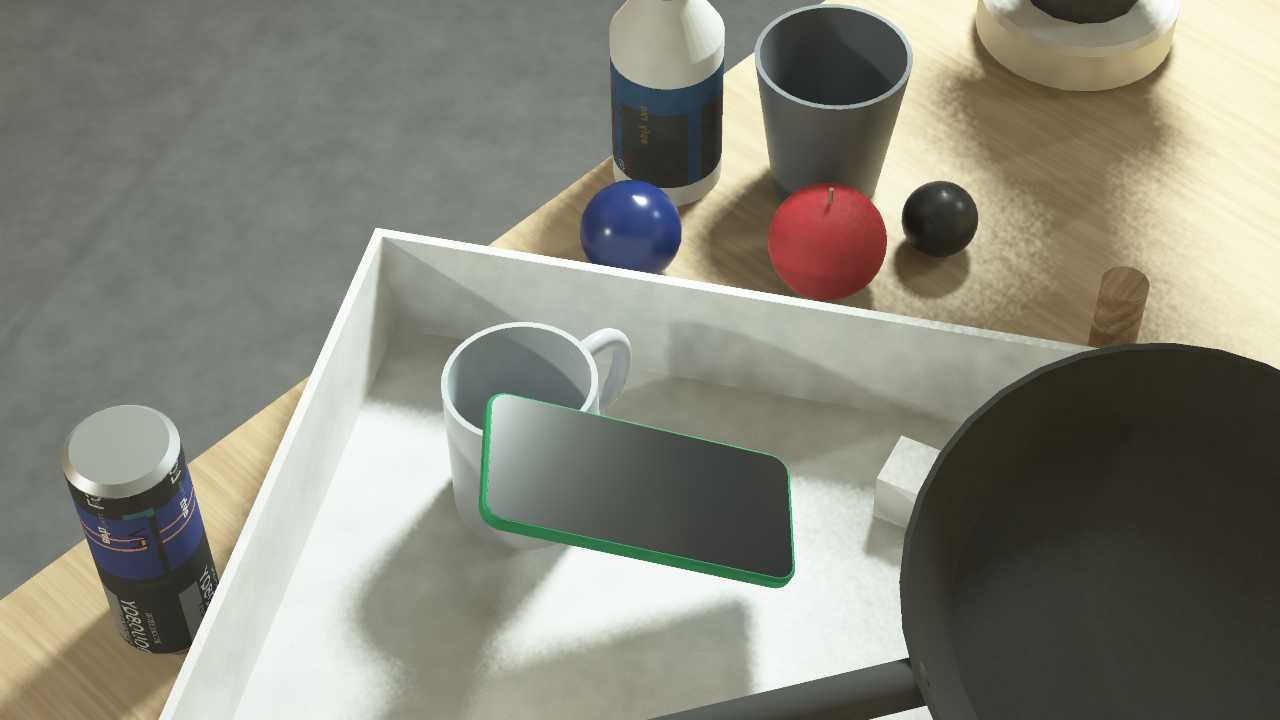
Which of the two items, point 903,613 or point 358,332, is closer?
point 903,613

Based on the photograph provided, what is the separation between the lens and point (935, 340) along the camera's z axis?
1.099 metres

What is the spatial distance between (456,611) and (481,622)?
14 mm

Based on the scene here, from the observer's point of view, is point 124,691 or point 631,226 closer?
point 124,691

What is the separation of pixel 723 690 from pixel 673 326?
0.203 meters

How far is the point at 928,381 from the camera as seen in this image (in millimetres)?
1124

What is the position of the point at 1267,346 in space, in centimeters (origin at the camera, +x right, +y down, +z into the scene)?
(34.1, -0.7, 118.2)

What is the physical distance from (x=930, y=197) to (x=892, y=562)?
22.5 centimetres

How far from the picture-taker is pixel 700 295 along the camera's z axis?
3.660ft

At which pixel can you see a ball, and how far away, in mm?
[939, 219], 1197 mm

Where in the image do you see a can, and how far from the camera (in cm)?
[142,525], 97.8 cm

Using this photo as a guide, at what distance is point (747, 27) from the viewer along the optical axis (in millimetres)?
2709

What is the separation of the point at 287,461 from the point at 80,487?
11.5cm

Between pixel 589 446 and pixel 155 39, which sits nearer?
pixel 589 446

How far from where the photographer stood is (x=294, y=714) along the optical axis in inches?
40.69

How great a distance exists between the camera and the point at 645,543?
3.272 feet

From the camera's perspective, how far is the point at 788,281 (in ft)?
3.896

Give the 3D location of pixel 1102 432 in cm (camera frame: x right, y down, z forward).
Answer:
(21.3, 3.3, 100.2)

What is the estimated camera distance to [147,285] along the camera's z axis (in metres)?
2.433
